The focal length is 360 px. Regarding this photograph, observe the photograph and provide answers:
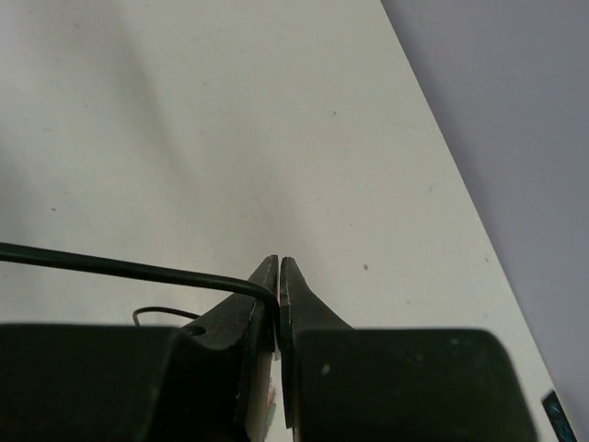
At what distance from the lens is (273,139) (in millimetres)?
441

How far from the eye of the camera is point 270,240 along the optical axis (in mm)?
411

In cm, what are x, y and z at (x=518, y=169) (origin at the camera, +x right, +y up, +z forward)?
(29.4, 7.4, 46.9)

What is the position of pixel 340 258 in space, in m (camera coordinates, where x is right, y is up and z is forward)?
(0.056, -0.038, 0.438)

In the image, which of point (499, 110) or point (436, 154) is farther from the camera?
point (436, 154)

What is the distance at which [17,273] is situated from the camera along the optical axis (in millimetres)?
318

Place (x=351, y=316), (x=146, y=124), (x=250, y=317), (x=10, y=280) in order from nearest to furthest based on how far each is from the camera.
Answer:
(x=250, y=317)
(x=10, y=280)
(x=146, y=124)
(x=351, y=316)

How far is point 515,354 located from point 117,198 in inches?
21.72

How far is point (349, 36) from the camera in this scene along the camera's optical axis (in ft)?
1.709

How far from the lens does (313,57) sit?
49.0cm

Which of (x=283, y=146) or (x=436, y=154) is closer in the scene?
(x=283, y=146)

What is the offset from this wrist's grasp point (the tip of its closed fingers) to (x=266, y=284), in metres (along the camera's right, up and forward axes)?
(-0.002, -0.001, -0.039)

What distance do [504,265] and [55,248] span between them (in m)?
0.570

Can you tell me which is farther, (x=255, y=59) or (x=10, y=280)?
(x=255, y=59)

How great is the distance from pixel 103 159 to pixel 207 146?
0.108m

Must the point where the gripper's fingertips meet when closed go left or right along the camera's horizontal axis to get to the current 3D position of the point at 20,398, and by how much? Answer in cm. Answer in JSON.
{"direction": "left", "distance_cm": 1.7}

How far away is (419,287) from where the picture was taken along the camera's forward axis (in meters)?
0.469

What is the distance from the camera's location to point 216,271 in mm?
382

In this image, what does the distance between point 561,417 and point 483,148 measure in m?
0.398

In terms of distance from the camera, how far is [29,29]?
36.8 cm

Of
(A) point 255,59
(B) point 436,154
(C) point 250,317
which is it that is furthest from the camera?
(B) point 436,154

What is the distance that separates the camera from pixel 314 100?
1.557ft

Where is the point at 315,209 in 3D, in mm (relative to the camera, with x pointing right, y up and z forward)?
(25, 21, 440)

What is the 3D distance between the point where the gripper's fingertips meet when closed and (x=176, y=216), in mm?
260

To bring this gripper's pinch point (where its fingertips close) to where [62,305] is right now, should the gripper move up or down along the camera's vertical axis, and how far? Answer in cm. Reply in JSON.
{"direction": "down", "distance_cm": 5.5}

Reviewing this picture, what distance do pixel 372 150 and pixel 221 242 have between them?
0.794 feet

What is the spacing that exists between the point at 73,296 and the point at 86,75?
0.231m
